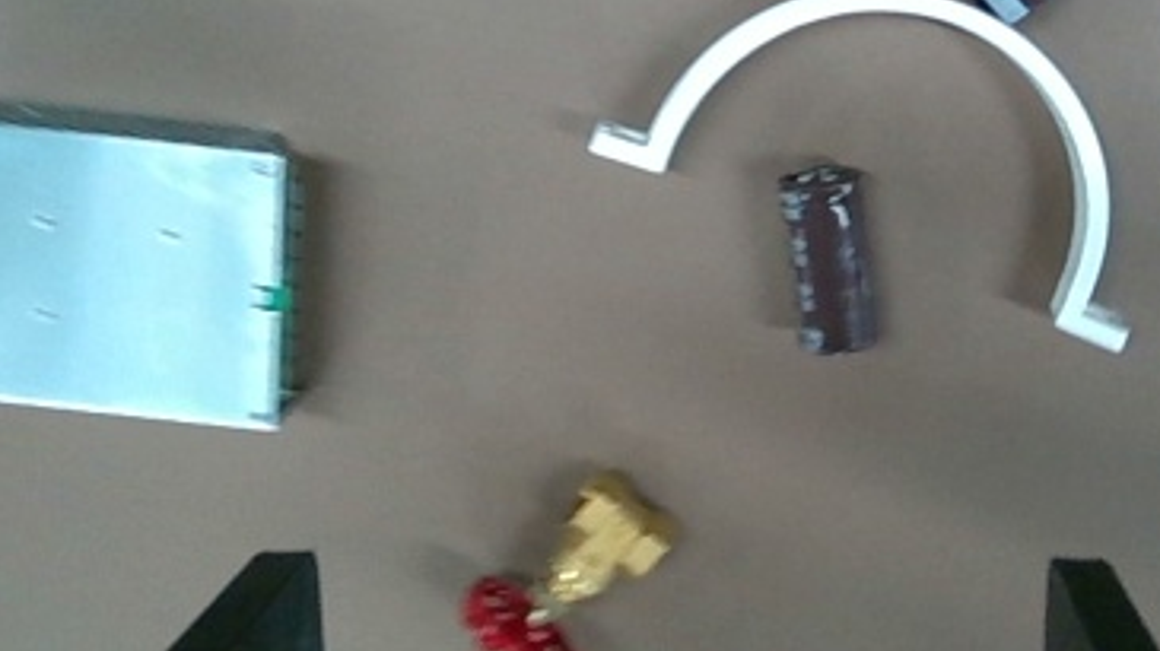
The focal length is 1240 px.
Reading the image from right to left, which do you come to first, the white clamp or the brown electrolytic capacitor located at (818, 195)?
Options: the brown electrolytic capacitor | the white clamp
the brown electrolytic capacitor
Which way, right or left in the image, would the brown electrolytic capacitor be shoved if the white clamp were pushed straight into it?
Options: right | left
right
